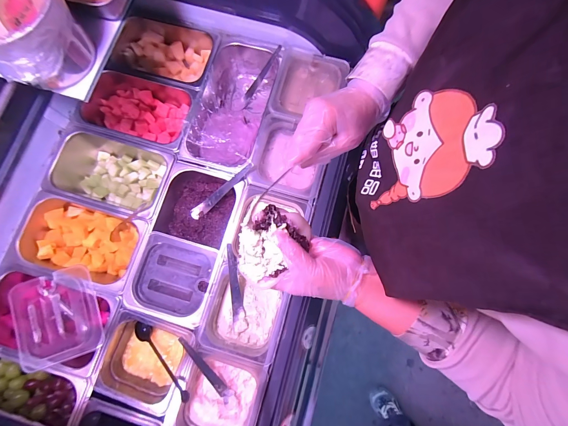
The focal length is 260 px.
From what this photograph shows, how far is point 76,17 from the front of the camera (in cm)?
44.3

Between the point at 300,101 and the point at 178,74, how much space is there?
0.328 metres

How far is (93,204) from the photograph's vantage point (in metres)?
0.569

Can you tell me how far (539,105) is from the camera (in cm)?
16.5

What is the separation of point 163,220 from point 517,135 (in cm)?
63.9

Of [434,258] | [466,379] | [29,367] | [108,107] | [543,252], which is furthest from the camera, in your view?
[108,107]

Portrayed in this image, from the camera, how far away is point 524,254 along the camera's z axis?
0.581ft

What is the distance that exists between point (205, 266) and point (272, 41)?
1.833 ft

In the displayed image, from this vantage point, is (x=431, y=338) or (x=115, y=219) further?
(x=115, y=219)

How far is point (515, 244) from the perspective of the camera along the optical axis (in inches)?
7.19

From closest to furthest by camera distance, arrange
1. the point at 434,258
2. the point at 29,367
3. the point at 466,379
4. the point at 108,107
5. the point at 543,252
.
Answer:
the point at 543,252 < the point at 434,258 < the point at 466,379 < the point at 29,367 < the point at 108,107

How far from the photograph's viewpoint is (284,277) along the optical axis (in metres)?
0.347

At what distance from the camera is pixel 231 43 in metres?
0.656

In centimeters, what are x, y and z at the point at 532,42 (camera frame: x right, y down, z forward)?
(16.2, -11.1, 17.3)

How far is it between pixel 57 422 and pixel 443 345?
2.483 ft

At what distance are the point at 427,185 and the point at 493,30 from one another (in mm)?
123

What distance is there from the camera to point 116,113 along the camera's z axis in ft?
2.118

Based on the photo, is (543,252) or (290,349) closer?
(543,252)

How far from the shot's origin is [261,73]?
702mm

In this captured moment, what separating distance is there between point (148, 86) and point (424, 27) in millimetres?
611

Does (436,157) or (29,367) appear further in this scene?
(29,367)

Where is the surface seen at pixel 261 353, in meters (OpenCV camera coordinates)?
(-0.045, 0.281, 0.530)

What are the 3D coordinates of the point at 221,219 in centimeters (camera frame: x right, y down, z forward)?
(-14.6, 1.6, 62.3)
